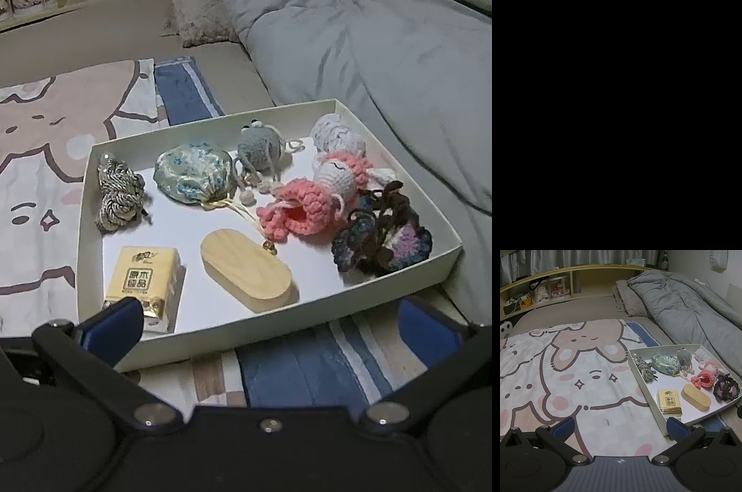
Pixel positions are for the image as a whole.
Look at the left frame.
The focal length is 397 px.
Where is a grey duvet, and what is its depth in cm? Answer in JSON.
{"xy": [453, 46], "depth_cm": 42.9}
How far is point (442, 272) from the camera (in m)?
0.325
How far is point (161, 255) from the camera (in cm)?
33.7
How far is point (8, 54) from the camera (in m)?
0.825
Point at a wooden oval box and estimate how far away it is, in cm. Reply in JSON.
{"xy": [248, 272], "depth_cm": 32.9}
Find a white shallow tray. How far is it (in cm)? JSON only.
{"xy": [90, 243], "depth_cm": 35.1}
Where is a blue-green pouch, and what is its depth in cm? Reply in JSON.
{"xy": [192, 174], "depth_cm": 41.7}
